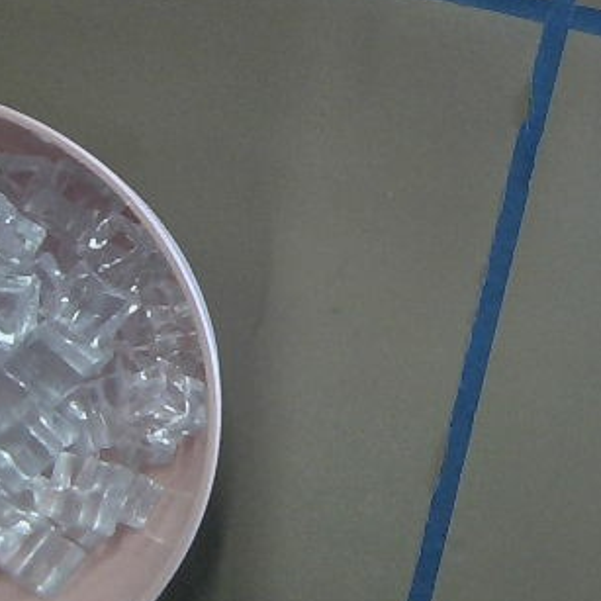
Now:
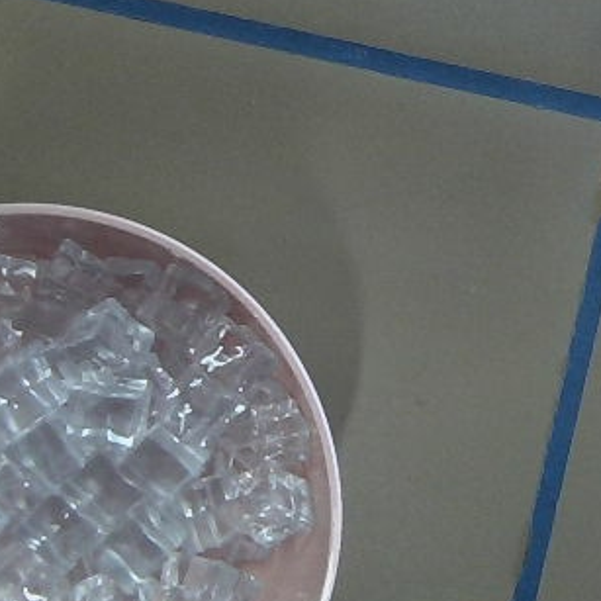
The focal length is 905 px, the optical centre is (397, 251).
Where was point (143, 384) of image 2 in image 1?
[28, 280]
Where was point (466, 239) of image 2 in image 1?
[382, 142]
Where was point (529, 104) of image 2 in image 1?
[448, 0]
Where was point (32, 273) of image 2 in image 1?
out of view
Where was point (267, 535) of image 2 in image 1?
[162, 437]
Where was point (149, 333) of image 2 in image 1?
[41, 231]
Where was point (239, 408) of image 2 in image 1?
[133, 307]
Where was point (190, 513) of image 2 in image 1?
[84, 415]
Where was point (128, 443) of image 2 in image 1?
[10, 340]
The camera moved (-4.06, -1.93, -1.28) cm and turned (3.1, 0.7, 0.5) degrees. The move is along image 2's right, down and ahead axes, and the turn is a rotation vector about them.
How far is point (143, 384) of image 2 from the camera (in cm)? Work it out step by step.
Same point in image 1: (28, 280)
Lens distortion: small
Without the rotation = (28, 280) rotated by (-3.1, -0.7, -0.5) degrees = (14, 333)
Disparity in x = 14 - 143 = -129 px
Pixels from centre = 14 - 397 = -383 px
Depth = (focal length * move right - pixels from centre * move ahead) / disparity = (905 * (-4.06) - (-383) * (-1.28)) / (-129) = (-3674.3 - 490.24) / (-129) = -4164.54 / (-129) = 32.3 cm
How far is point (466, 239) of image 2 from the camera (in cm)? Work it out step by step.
Same point in image 1: (382, 142)
Lens distortion: small
Without the rotation = (382, 142) rotated by (-3.1, -0.7, -0.5) degrees = (370, 192)
Disparity in x = 370 - 466 = -96 px
Pixels from centre = 370 - 397 = -27 px
Depth = (focal length * move right - pixels from centre * move ahead) / disparity = (905 * (-4.06) - (-27) * (-1.28)) / (-96) = (-3674.3 - 34.56) / (-96) = -3708.86 / (-96) = 38.6 cm
